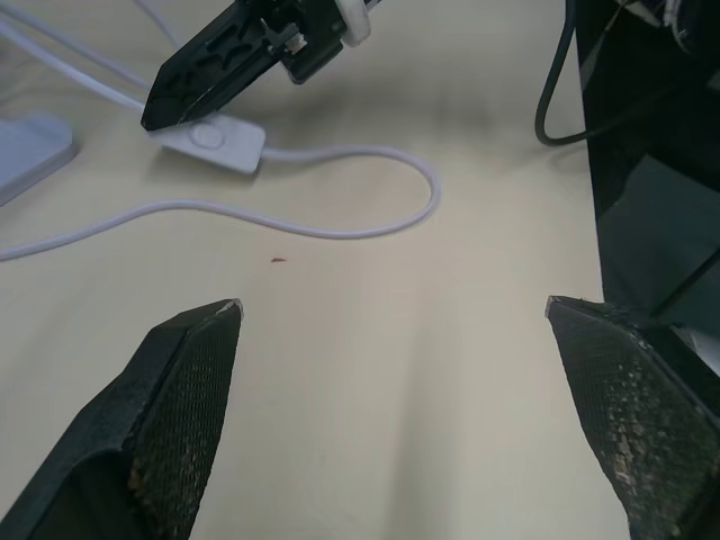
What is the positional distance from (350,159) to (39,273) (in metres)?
0.17

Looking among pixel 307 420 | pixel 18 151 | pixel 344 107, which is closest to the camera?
pixel 307 420

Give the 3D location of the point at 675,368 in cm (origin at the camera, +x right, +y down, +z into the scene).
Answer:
(4.6, 1.4, 6.5)

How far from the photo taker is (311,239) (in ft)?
0.74

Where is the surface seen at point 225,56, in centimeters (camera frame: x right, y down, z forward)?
(-6.2, -10.0, 20.4)

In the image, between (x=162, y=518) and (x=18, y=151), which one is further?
(x=18, y=151)

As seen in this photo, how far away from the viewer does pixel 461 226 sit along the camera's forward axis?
0.796ft

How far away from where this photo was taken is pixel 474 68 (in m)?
0.35

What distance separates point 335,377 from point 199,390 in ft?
0.36

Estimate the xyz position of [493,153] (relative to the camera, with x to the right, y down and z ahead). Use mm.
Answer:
(86, -77, 286)

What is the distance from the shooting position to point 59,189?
0.23 meters

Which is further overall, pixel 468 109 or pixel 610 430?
pixel 468 109

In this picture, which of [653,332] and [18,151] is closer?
[653,332]

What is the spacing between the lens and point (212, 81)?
0.21 m

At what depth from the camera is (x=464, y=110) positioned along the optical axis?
31.2 cm

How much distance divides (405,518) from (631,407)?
0.11 metres

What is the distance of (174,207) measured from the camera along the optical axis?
228 millimetres

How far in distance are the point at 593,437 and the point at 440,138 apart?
9.35 inches

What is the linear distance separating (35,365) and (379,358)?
0.14m

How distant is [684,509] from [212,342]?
7.8 cm

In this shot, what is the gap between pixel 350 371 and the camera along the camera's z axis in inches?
7.21

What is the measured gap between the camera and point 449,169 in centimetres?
27.1

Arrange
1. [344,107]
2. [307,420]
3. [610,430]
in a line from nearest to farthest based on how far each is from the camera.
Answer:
[610,430], [307,420], [344,107]
